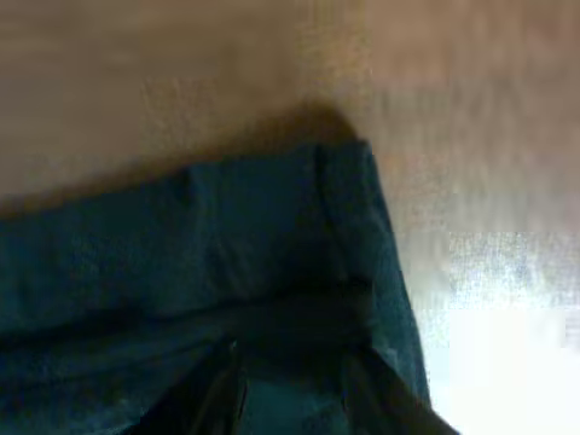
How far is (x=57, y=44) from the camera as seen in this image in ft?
0.292

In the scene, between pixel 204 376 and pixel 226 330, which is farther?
pixel 226 330

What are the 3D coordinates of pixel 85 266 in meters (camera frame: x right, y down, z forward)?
(-0.052, 0.012, 0.099)

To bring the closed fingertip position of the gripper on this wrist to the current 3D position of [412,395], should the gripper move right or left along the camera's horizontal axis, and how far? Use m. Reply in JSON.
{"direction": "right", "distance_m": 0.020}

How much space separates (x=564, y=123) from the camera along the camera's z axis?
85mm

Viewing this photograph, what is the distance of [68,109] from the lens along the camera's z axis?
0.302ft

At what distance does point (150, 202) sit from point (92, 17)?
0.043 metres

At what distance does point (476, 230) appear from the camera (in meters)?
0.091

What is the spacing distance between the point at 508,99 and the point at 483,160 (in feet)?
0.045

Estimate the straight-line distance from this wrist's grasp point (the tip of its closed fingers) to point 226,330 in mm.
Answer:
18

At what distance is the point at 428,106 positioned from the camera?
0.283ft

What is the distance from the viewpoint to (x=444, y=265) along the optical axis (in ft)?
0.307

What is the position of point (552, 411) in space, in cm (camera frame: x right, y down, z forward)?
(6.8, 5.0, 10.0)

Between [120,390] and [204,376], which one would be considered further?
[120,390]

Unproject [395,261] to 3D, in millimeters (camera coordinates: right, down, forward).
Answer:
(25, 10, 93)

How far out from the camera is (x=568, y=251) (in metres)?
0.091

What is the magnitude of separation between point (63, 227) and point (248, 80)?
0.059 metres

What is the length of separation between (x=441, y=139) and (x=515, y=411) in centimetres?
7.3

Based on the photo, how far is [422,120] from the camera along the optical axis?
3.43 inches

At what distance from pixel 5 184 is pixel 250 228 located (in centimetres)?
6.3

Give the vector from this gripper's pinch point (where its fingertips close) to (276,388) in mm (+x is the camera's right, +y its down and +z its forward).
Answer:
(-4, 9, 4)

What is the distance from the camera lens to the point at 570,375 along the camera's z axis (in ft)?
0.319

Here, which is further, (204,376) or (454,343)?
(454,343)

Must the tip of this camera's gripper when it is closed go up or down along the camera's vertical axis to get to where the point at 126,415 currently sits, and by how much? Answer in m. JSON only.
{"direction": "down", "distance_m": 0.019}
